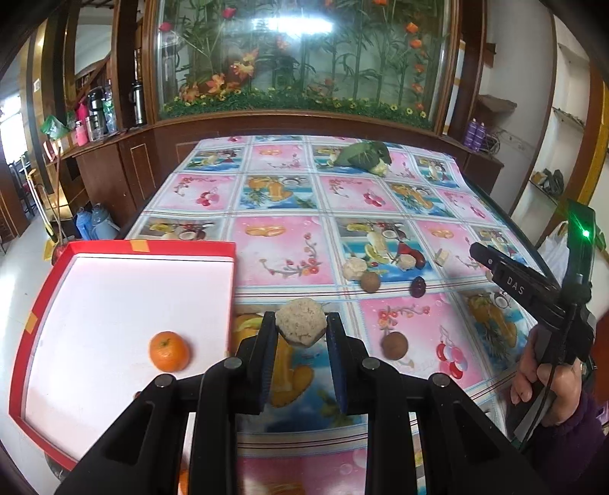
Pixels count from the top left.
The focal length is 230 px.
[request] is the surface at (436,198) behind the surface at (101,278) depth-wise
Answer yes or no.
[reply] yes
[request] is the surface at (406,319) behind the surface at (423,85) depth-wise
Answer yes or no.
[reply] no
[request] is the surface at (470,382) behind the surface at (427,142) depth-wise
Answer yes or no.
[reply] no
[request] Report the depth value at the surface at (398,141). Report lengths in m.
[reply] 1.211 metres
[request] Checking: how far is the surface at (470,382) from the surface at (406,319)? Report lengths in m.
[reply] 0.104 metres
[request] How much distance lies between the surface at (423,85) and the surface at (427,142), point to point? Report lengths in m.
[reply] 0.403 metres
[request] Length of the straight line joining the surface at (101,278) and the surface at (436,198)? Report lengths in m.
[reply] 0.613 metres
